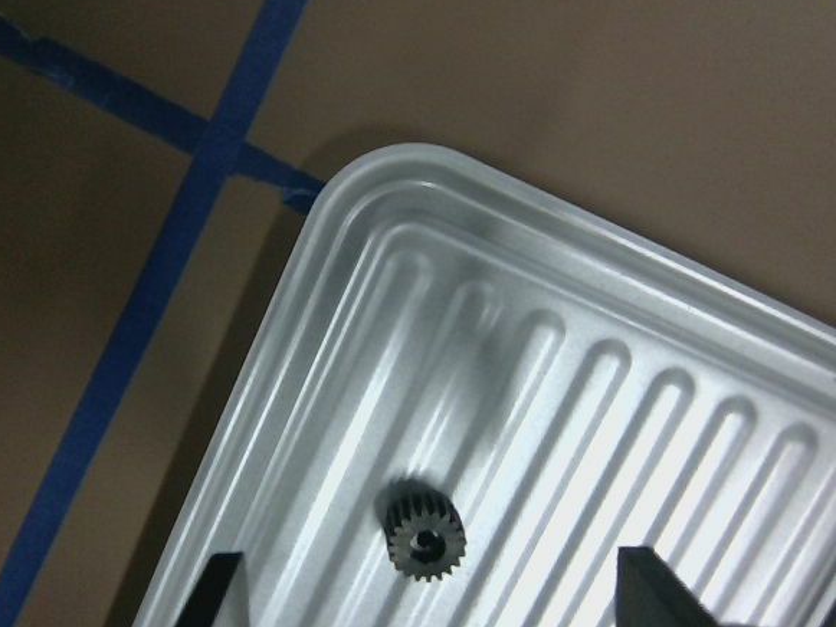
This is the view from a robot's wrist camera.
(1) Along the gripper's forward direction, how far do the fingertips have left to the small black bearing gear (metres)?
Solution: 0.021 m
